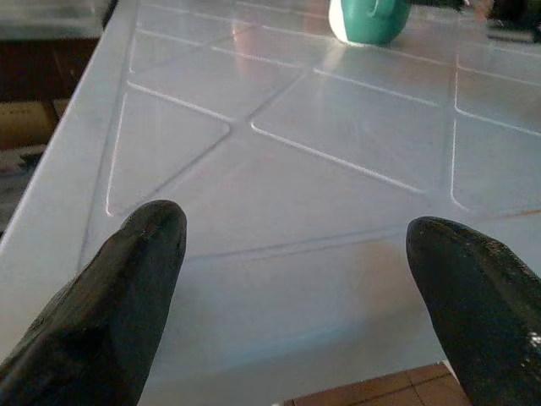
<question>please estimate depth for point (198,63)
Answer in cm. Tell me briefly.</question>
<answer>Looks like 26.7cm.</answer>
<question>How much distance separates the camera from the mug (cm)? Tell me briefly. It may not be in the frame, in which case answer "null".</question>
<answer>Looks like 31.5cm.</answer>
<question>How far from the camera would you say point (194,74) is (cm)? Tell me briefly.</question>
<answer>Close to 24.7cm.</answer>
